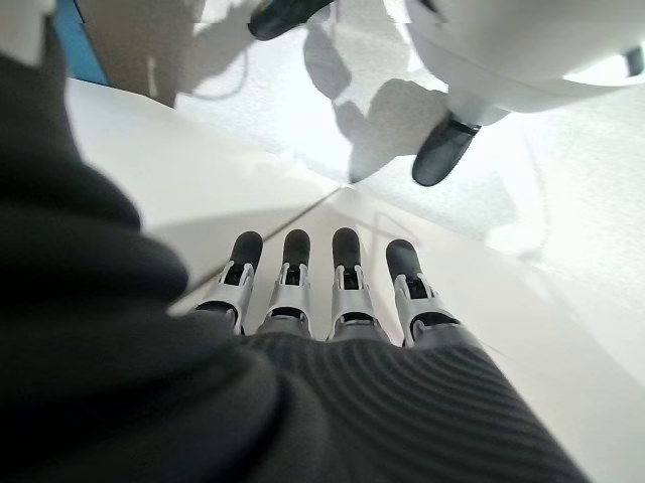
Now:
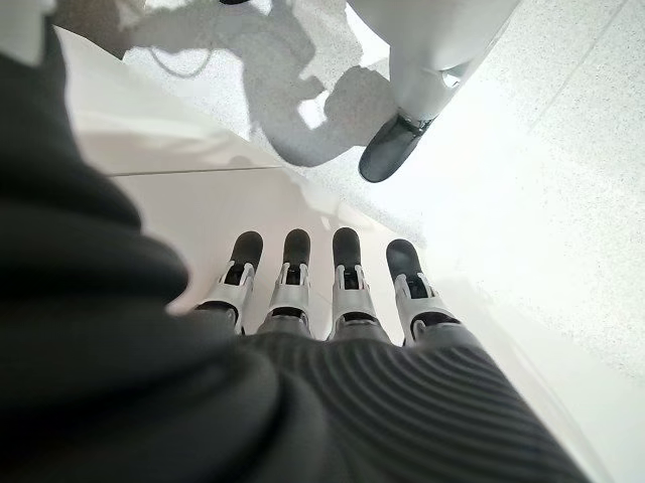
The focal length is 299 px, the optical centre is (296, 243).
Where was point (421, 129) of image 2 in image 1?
[476, 128]
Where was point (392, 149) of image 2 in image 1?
[446, 151]
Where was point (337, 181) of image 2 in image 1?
[390, 190]
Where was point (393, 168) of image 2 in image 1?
[448, 169]
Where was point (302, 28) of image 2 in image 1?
[340, 49]
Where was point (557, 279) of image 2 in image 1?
[642, 261]
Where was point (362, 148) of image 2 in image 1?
[413, 154]
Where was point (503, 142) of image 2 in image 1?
[564, 126]
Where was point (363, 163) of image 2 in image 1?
[416, 169]
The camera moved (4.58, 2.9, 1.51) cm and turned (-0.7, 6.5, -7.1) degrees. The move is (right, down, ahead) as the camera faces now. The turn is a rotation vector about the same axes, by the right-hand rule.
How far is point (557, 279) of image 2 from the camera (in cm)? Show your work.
In image 1: (642, 261)
Lens distortion: too large to triangulate
Depth ≈ 55.1 cm
